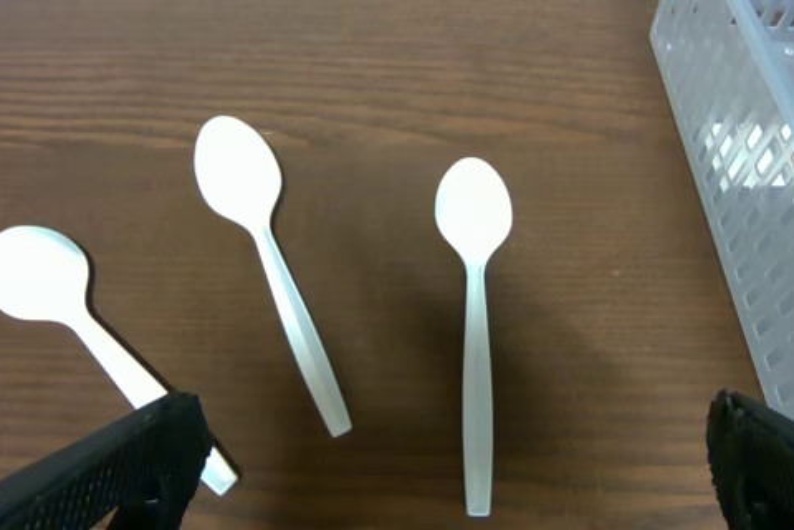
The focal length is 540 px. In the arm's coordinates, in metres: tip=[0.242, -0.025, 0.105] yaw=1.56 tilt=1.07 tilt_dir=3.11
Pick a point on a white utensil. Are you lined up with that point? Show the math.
White utensil: at (473, 207)
Spot straight below the gripper: (430, 515)
Error right in the image ≈ 0.017 m
Error up in the image ≈ 0.135 m
Image right, in the arm's axes = (cos(yaw), sin(yaw)) = (cos(1.56), sin(1.56)) = (0.011, 1.000)
Image up, in the arm's axes = (-sin(yaw), cos(yaw)) = (-1.000, 0.011)
Move = error right · image right + error up · image up = 0.017 · (0.011, 1.000) + 0.135 · (-1.000, 0.011) = (-0.135, 0.018) m
Goal = tip + move = (0.242, -0.025) + (-0.135, 0.018) = (0.107, -0.007) m
Distance to move = √((-0.135)² + 0.018²) = 0.136 m
Lined up (within 0.02 m)? 0.136 ≥ 0.02, so no
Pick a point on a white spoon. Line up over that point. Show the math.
White spoon: at (37, 270)
Spot straight below the gripper: (430, 515)
Error right in the image ≈ -0.177 m
Error up in the image ≈ 0.092 m
Image right, in the arm's axes = (cos(yaw), sin(yaw)) = (cos(1.56), sin(1.56)) = (0.011, 1.000)
Image up, in the arm's axes = (-sin(yaw), cos(yaw)) = (-1.000, 0.011)
Move = error right · image right + error up · image up = -0.177 · (0.011, 1.000) + 0.092 · (-1.000, 0.011) = (-0.094, -0.176) m
Goal = tip + move = (0.242, -0.025) + (-0.094, -0.176) = (0.148, -0.201) m
Distance to move = √((-0.094)² + (-0.176)²) = 0.200 m
Already lined up (within 0.02 m)? 0.200 ≥ 0.02, so no
